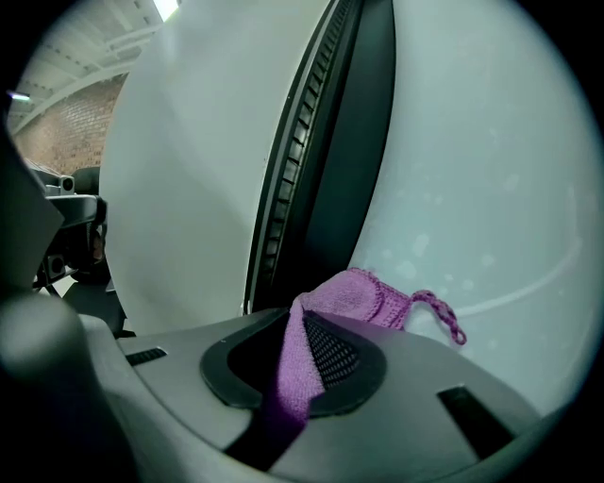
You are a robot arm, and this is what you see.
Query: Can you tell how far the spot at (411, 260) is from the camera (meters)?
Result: approximately 0.080 m
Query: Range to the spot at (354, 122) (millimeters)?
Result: approximately 100 mm
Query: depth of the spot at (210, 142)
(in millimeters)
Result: approximately 143 mm
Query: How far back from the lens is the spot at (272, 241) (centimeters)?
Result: approximately 11.4 cm
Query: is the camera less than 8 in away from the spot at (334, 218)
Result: yes
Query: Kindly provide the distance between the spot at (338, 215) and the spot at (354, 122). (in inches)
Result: approximately 3.4 in
